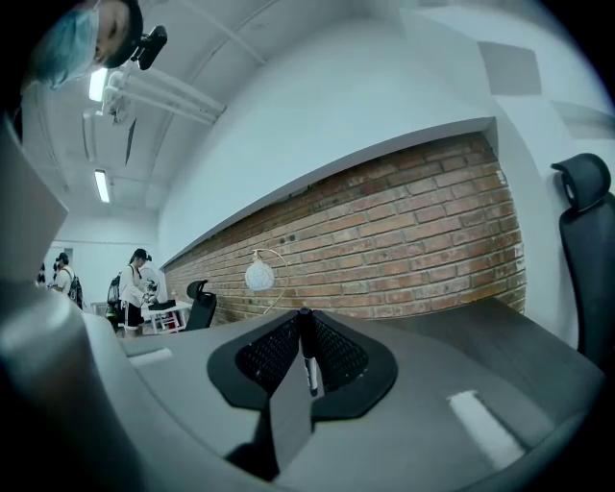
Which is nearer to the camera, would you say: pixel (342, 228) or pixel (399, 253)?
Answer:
pixel (399, 253)
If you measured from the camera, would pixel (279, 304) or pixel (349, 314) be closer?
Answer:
pixel (349, 314)
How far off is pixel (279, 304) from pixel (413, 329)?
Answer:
0.688 m
